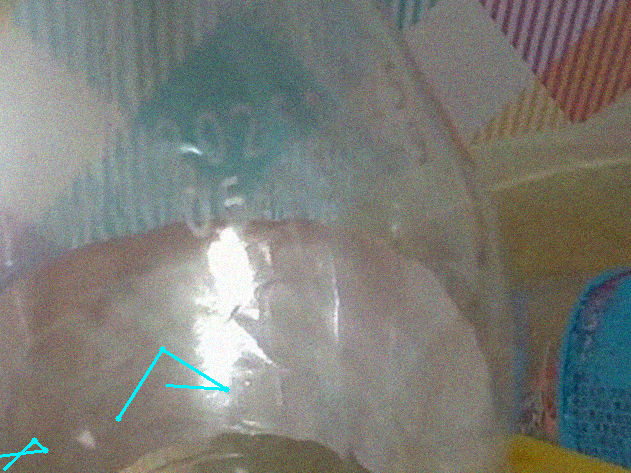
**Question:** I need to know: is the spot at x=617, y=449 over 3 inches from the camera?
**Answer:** Yes

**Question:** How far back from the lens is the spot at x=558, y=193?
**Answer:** 9.3 inches

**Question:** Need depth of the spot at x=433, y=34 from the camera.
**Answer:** 15.9 inches

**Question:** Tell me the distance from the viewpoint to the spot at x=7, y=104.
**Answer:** 13.1 inches

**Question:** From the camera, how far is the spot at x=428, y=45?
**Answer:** 16.0 inches

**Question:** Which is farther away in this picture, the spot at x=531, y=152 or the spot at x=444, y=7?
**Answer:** The spot at x=444, y=7

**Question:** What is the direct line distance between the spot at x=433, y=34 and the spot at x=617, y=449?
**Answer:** 11.5 inches

